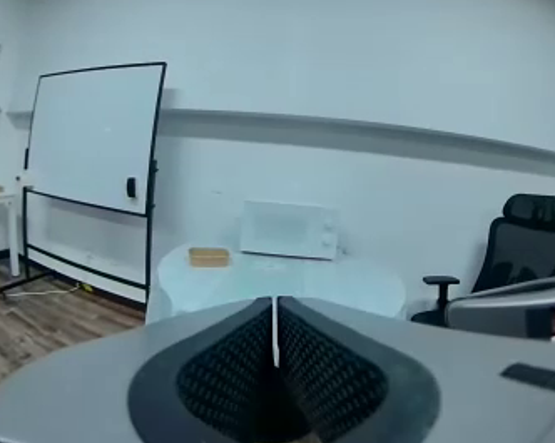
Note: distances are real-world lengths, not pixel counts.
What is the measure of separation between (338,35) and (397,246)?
1.301 m

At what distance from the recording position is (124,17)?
128.5cm

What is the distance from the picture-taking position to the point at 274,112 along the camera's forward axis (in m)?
1.298

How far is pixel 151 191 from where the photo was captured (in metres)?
1.316

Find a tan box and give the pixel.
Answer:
(211, 254)

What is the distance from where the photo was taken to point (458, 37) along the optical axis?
108.6 cm

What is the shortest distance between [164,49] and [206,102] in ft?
1.693

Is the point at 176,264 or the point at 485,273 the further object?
the point at 485,273

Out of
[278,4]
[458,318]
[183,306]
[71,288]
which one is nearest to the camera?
[458,318]

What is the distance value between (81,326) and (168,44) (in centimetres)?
199.3

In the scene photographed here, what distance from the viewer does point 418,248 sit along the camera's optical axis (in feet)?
4.823

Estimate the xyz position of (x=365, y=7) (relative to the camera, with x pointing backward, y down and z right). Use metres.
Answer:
(-1.123, -1.240, 0.540)

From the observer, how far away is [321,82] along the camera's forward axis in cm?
124.0

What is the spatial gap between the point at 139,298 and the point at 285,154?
5.068ft

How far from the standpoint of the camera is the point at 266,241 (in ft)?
3.834

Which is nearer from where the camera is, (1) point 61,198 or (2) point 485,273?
(2) point 485,273

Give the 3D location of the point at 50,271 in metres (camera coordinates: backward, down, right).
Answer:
(-1.889, 0.552, -2.079)

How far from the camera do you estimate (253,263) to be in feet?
3.553
